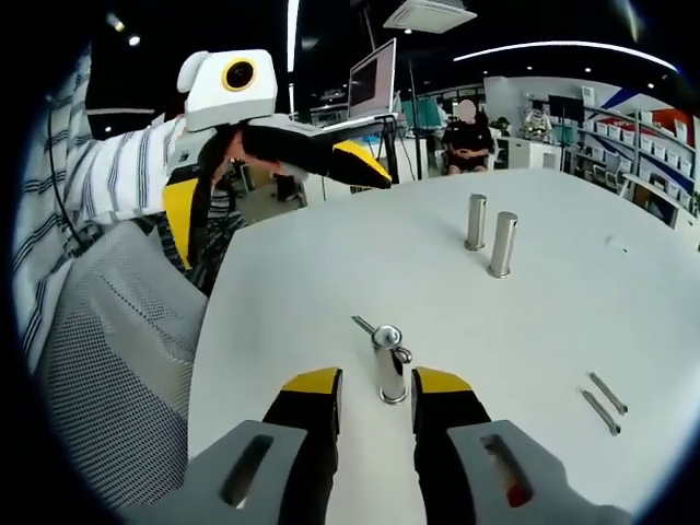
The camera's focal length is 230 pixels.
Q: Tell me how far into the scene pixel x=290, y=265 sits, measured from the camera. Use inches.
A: It's 11.3 inches away.
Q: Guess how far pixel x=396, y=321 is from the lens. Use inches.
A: It's about 7.3 inches away.
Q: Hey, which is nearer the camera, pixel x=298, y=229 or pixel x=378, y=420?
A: Pretty sure it's pixel x=378, y=420.
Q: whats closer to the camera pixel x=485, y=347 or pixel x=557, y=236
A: Pixel x=485, y=347 is nearer.
